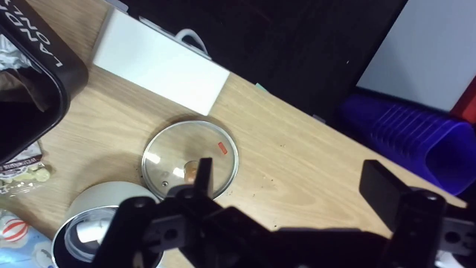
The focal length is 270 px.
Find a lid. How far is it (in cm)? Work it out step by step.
Pixel: (192, 140)
Endpoints: (142, 160), (238, 158)
Apparent size = √((238 - 142)² + (160 - 158)²) = 96 px
Real size ≈ 17.0 cm
Depth = focal length × real size / apparent size = 270 × 17.0 / 96 = 47.8 cm
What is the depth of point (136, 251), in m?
0.083
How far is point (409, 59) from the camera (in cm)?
106.4
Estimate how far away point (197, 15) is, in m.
1.058
